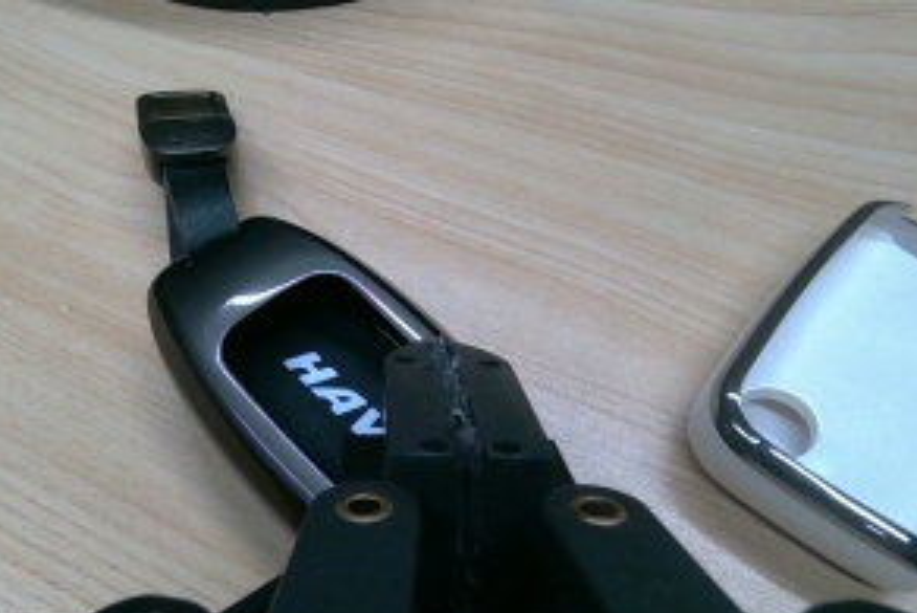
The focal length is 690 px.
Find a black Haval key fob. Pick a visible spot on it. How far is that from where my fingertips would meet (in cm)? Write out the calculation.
Where the fingertips would meet: at (439, 416), depth ≈ 11.2 cm
Black Haval key fob: at (281, 322), depth ≈ 12.1 cm
Forward = object depth - fingertip depth = 12.1 - 11.2 = 0.9 cm
Right of the fingertips ≈ -2.7 cm
Down from the fingertips ≈ -1.6 cm
Straight-line distance = √(forward² + right² + down²) = √(0.9² + (-2.7)² + (-1.6)²) = 3.3 cm
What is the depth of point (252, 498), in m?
0.117
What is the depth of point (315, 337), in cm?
12.2
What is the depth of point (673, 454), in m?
0.118
